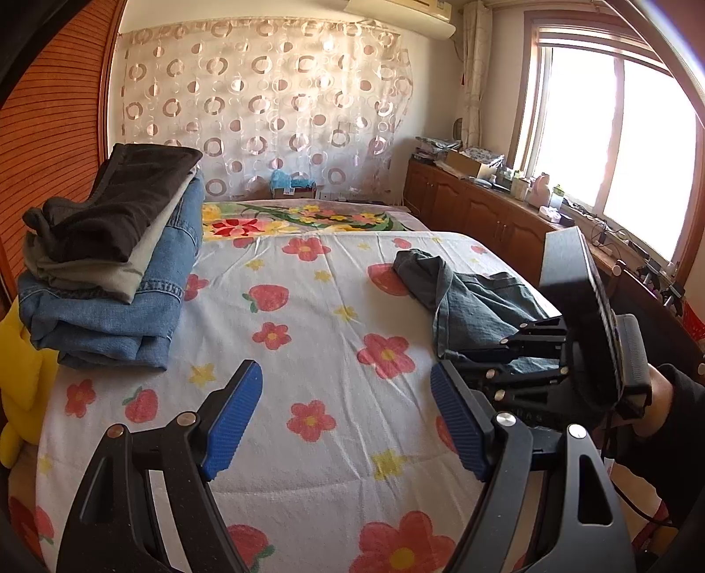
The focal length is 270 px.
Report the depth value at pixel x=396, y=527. 12.1 cm
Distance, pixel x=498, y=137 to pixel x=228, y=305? 212.3 cm
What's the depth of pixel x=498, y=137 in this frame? 152.0 cm
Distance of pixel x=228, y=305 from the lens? 26.4 cm
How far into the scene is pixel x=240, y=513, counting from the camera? 11.7 cm
